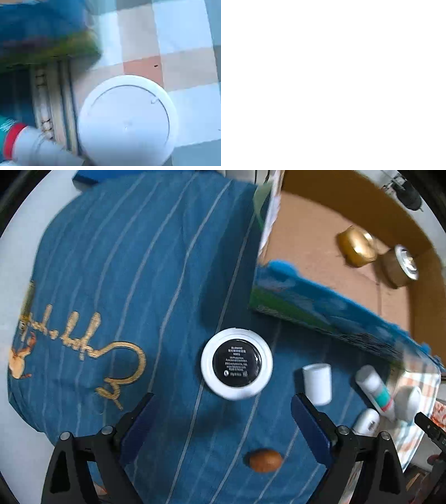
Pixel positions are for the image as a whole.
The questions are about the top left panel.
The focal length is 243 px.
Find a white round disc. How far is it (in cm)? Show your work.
Position in the image: (126, 124)
Edge pixels: (77, 126), (178, 126)
Apparent size = 178 - 77 = 101 px
Physical size ~ 7.8 cm
Depth = focal length * physical size / apparent size = 243 * 7.8 / 101 = 18.8 cm
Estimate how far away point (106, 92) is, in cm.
18.5
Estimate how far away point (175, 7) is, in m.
0.18
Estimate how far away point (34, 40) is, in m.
0.12
